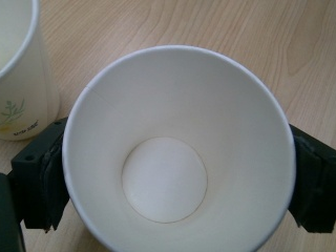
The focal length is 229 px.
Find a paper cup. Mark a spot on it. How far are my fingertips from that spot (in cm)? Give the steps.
Where the fingertips would meet: at (164, 130), depth ≈ 11.2 cm
Paper cup: at (179, 152), depth ≈ 13.3 cm
Forward = object depth − fingertip depth = 13.3 − 11.2 = 2.1 cm
Right of the fingertips ≈ 1.1 cm
Down from the fingertips ≈ 1.4 cm
Total distance = √(forward² + right² + down²) = √(2.1² + 1.1² + 1.4²) = 2.8 cm
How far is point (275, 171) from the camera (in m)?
0.076
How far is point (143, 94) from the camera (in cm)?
9.9
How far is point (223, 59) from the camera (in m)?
0.083
